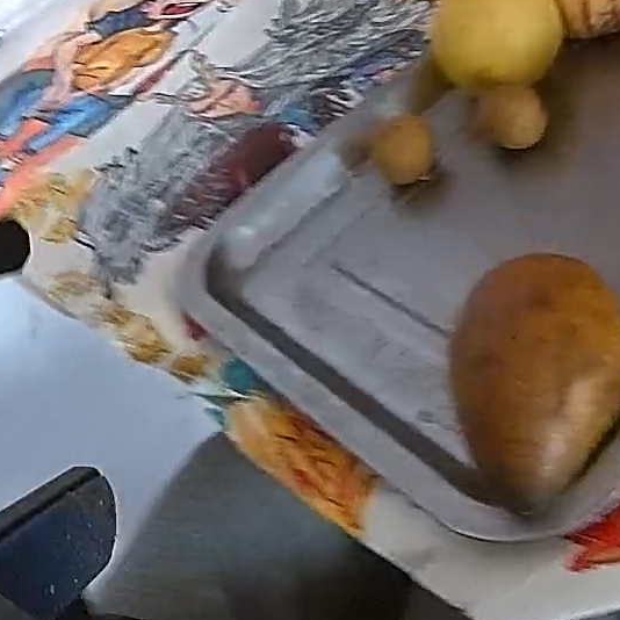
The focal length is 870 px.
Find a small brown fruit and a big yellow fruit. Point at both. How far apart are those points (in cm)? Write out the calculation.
Small brown fruit: at (510, 113), depth ≈ 33.9 cm
Big yellow fruit: at (497, 29), depth ≈ 34.4 cm
Gap across the image ≈ 3.6 cm
Depth gap = 34.4 − 33.9 = 0.5 cm
Straight-line distance = √(gap across the image² + depth gap²) = √(3.6² + 0.5²) = 3.6 cm
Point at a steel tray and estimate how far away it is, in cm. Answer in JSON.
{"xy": [336, 280], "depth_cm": 33.1}
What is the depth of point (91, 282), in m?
0.357
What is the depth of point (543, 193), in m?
0.327
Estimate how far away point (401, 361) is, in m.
0.294
